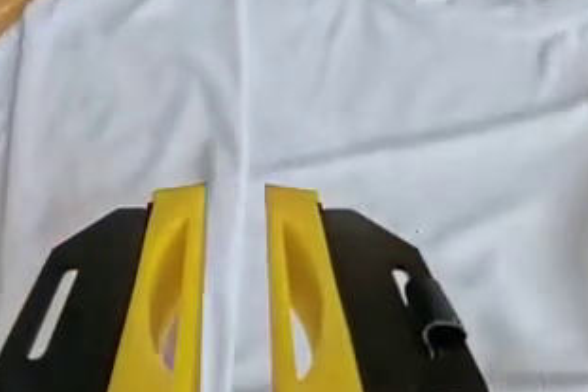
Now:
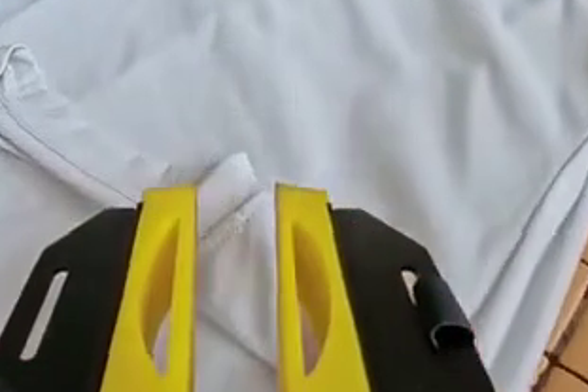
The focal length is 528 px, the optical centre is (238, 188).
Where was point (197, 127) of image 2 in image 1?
out of view
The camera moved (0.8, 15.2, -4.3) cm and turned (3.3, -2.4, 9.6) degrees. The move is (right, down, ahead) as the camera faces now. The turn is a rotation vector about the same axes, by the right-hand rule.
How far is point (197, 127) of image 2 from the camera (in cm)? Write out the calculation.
In image 1: out of view, so can't triangulate
Depth by eye: about 24.7 cm
